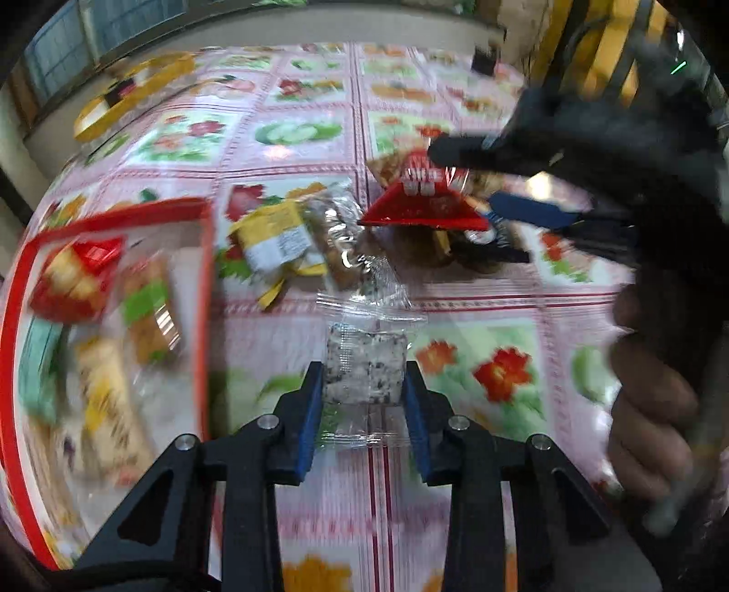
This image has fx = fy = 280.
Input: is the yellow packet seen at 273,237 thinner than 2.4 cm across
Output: no
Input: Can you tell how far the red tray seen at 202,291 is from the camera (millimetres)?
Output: 116 mm
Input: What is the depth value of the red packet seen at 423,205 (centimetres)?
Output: 14.5 cm
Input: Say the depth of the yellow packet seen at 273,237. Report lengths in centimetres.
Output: 16.1 cm
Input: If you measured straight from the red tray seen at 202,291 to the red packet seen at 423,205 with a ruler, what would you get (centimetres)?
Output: 12.2 cm
